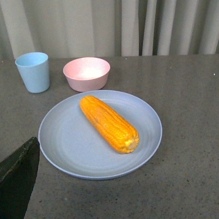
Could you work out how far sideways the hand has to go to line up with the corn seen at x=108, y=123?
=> 0.6 in left
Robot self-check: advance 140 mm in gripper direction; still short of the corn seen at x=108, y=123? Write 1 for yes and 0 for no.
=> 1
